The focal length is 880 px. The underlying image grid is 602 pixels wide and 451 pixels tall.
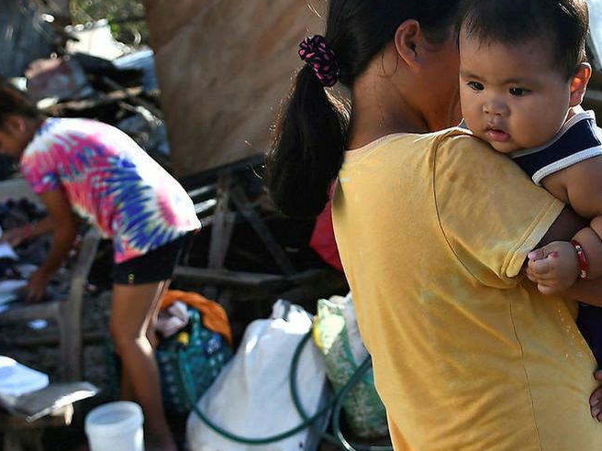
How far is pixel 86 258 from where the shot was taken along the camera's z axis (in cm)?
578

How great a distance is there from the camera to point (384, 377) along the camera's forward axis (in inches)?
57.5

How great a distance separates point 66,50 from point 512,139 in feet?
40.9

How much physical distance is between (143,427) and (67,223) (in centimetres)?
116

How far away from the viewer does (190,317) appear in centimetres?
526

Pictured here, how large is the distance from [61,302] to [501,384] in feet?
14.5

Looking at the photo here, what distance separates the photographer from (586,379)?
130 centimetres

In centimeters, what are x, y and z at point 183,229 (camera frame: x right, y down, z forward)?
(-59, 1, 473)

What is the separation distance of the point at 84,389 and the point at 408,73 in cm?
368

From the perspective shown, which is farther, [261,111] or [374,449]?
[261,111]

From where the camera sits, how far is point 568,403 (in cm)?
127

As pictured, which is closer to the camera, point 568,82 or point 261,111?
point 568,82

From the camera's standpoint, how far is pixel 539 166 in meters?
1.25

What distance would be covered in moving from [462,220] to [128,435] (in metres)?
3.64

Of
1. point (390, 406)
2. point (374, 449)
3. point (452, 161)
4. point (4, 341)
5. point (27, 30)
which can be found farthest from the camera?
point (27, 30)

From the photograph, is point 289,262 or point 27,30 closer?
point 289,262

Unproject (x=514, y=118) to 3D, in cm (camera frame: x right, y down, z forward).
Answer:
(30, -15, 123)

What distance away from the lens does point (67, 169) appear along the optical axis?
479cm

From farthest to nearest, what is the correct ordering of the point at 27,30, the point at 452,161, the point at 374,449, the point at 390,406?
the point at 27,30 > the point at 374,449 > the point at 390,406 > the point at 452,161

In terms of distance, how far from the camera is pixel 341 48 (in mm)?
1484

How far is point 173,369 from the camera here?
513 cm

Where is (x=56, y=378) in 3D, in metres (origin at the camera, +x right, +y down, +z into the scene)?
(-1.39, 0.87, 5.52)

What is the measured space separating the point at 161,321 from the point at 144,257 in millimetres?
643
